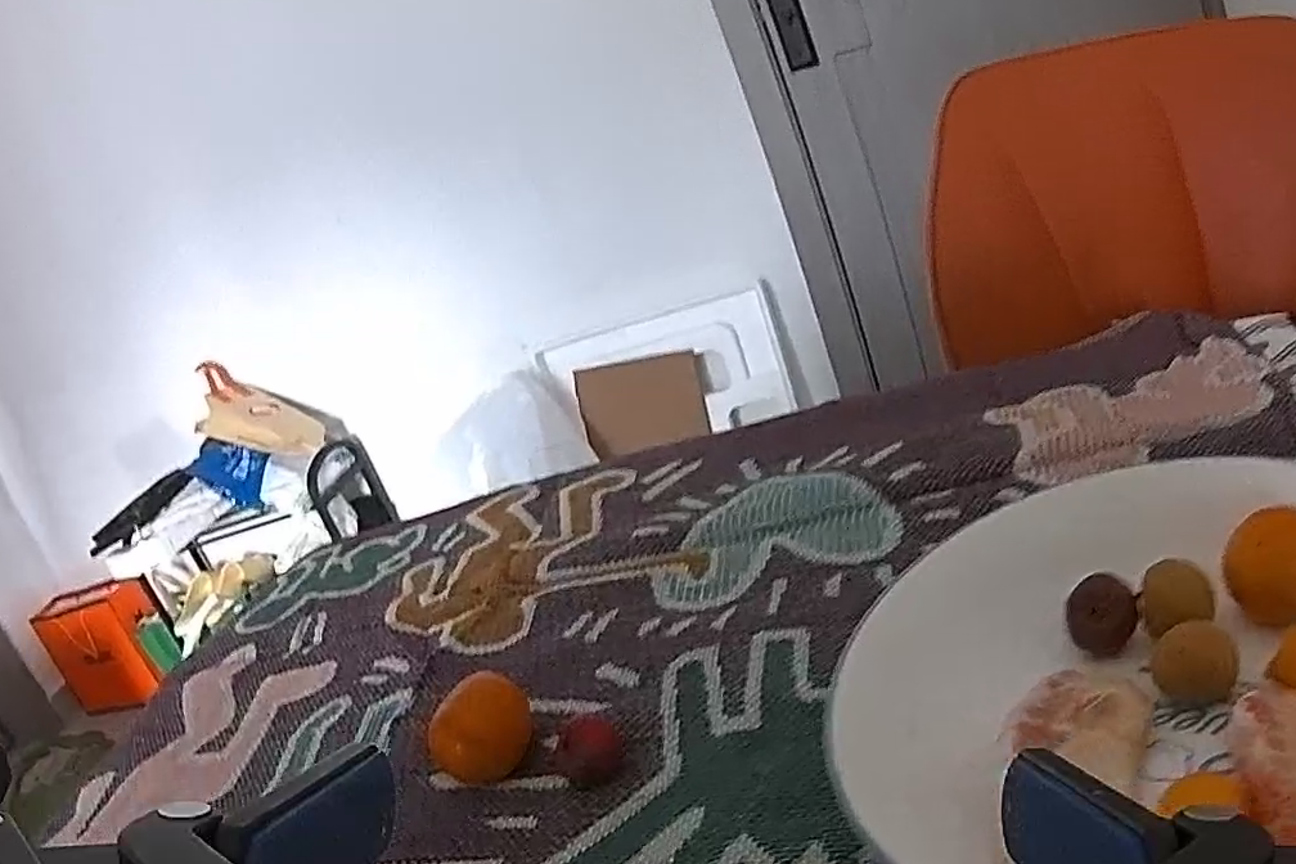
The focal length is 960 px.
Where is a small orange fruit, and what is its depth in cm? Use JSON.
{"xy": [481, 732], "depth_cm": 34.0}
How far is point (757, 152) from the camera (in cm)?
160.5
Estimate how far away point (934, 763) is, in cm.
25.7
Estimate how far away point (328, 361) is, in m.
1.917
